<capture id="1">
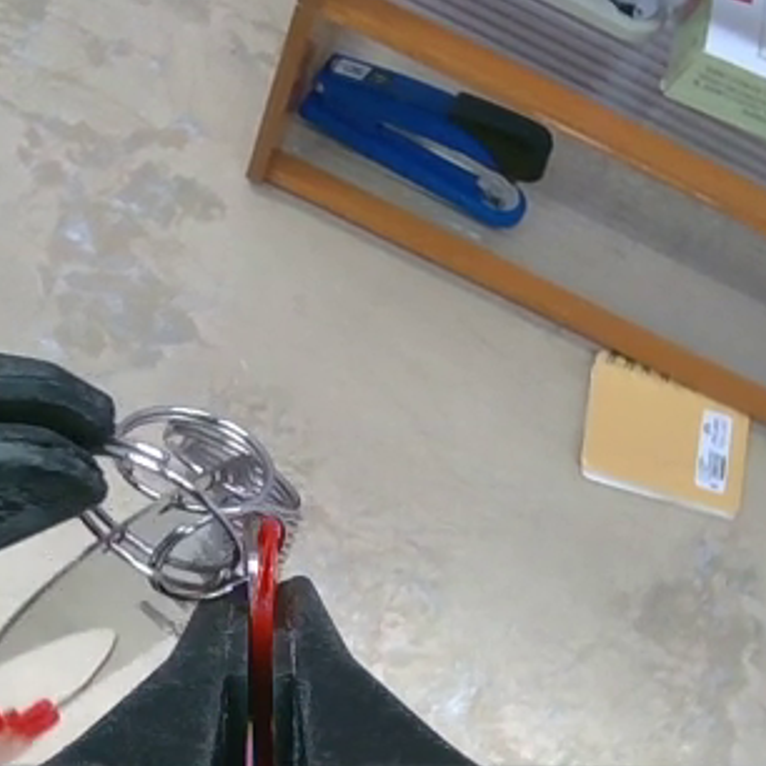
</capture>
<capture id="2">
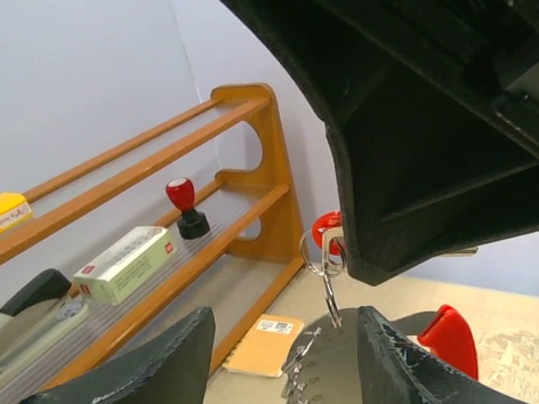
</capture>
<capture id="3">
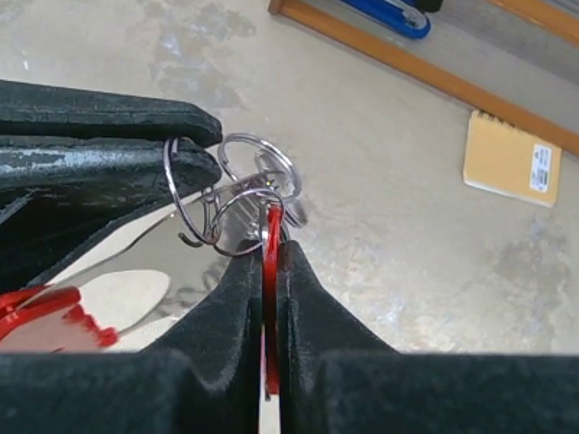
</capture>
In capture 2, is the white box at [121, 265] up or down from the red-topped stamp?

down

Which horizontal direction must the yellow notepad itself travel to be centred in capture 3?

left

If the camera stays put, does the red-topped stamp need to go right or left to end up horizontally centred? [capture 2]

right

